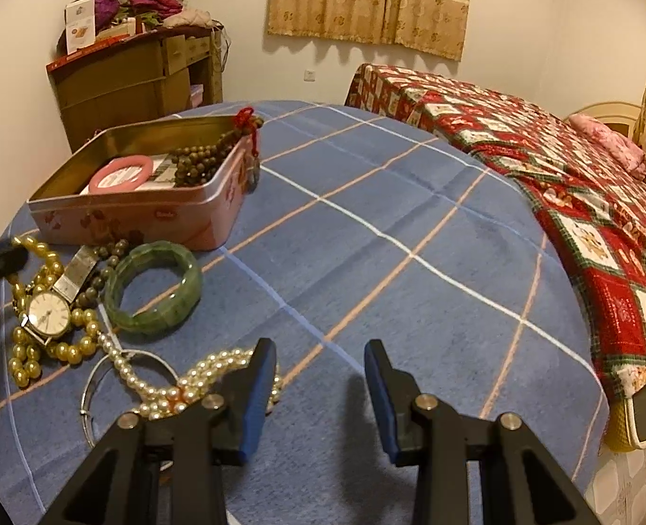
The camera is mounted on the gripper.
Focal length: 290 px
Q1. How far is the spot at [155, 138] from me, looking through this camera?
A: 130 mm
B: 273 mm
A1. B

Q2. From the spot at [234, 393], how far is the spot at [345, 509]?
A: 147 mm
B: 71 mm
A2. B

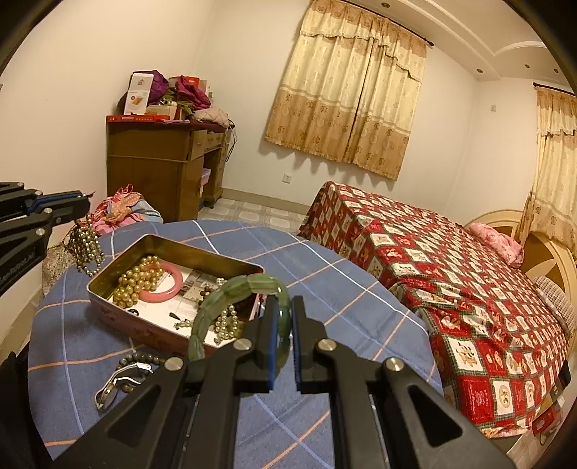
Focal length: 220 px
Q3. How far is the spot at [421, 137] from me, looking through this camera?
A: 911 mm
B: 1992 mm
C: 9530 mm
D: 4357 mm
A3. B

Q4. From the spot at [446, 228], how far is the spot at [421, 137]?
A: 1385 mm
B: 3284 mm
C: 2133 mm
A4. A

